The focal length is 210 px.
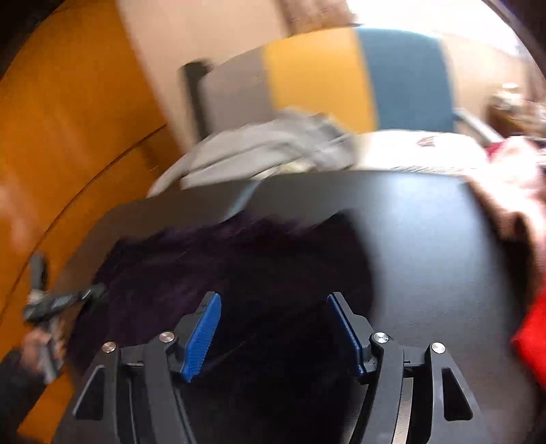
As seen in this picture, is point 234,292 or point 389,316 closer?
point 389,316

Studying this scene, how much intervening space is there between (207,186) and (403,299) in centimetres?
42.9

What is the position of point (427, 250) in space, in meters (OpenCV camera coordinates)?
(0.166, 0.011, 0.182)

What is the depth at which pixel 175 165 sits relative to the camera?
0.782 metres

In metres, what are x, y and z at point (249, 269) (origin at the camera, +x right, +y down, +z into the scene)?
(-0.027, 0.034, 0.238)

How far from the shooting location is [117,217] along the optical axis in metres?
0.581

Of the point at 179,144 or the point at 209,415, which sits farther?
the point at 179,144

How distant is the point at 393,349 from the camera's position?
2.56 inches

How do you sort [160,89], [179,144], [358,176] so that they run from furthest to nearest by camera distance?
[179,144] > [160,89] > [358,176]

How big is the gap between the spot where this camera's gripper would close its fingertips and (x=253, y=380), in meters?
0.084

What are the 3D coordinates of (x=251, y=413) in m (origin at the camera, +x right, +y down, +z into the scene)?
(-0.017, 0.138, 0.126)

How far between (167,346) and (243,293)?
0.152 m

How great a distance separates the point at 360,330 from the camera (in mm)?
81

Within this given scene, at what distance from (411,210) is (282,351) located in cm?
22.3

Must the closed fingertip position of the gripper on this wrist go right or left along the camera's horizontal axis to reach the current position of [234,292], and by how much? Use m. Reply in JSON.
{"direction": "left", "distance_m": 0.043}

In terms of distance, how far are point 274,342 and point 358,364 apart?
0.116 metres

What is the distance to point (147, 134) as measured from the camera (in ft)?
3.513

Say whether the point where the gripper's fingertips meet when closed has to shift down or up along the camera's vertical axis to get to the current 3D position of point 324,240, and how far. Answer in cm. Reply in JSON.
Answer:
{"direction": "up", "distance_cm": 3.6}

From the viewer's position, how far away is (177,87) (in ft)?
3.281

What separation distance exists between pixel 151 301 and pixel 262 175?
0.480 meters

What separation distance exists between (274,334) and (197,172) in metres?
0.688

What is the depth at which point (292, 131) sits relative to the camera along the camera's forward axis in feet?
2.075

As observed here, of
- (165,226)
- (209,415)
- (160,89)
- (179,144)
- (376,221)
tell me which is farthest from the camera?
(179,144)

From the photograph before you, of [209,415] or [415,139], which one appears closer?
[209,415]

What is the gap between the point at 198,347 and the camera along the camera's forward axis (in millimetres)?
78

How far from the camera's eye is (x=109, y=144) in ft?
2.787

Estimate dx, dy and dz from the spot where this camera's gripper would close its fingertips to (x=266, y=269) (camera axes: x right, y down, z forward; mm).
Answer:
(-8, -4, 102)
